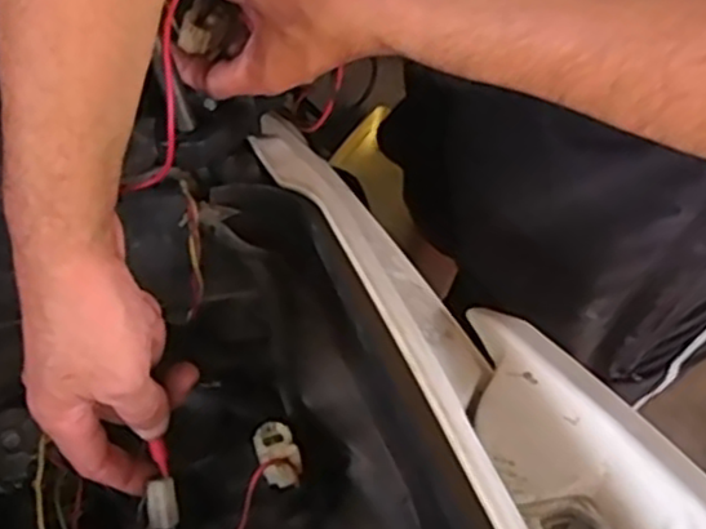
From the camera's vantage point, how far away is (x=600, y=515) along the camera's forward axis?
1.071 feet

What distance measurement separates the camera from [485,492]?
0.955ft

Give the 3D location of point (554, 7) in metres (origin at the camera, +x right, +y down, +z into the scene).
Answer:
(0.080, -0.104, 0.344)

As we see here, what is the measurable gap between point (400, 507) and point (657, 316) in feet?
0.57

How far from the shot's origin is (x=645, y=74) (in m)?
0.32

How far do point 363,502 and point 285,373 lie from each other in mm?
84

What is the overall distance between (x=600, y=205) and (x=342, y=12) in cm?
18.2

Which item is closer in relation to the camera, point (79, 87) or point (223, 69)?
point (79, 87)

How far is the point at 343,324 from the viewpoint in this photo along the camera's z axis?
1.695 ft

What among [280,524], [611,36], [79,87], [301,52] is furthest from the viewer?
[280,524]

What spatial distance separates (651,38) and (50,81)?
22.4 centimetres

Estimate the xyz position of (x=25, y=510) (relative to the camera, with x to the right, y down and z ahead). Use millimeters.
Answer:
(-231, 174, 553)

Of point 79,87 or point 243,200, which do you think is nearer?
point 79,87

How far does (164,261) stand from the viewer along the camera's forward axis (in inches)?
18.82

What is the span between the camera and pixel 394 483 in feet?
1.50

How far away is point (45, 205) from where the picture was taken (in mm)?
310

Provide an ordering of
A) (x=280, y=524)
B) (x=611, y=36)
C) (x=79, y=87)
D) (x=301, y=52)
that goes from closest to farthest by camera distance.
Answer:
(x=79, y=87) → (x=611, y=36) → (x=301, y=52) → (x=280, y=524)

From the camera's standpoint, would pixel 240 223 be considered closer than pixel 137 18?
No

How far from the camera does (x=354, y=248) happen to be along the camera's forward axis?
39.8cm

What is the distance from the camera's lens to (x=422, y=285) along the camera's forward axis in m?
0.43

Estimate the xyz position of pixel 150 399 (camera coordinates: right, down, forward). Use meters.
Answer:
(-0.094, 0.062, 0.369)

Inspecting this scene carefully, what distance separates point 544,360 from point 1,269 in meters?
0.29

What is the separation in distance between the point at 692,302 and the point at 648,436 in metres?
0.18
